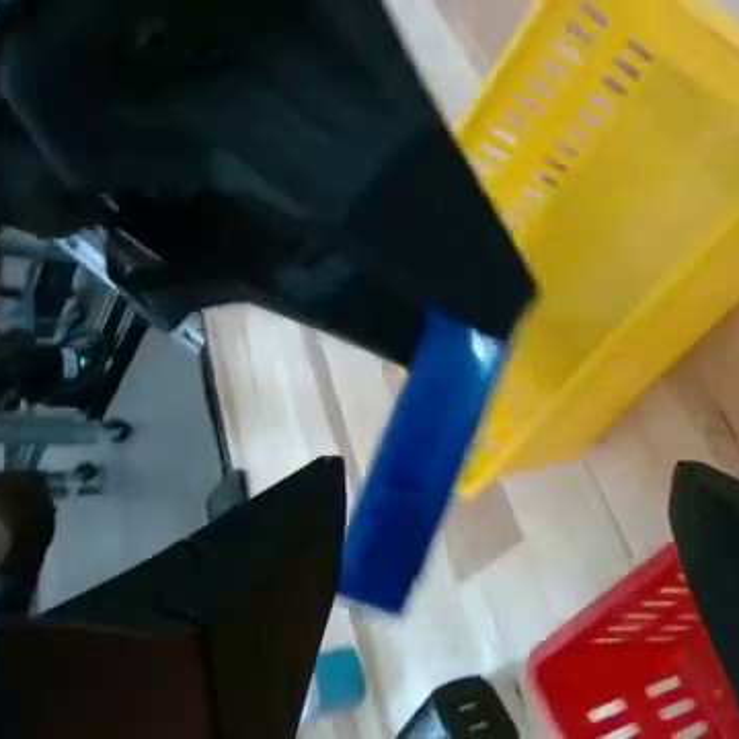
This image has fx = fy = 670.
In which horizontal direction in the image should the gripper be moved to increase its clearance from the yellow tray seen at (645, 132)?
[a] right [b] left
[b] left
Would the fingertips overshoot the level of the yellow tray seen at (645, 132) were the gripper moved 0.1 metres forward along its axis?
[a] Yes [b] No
[b] No
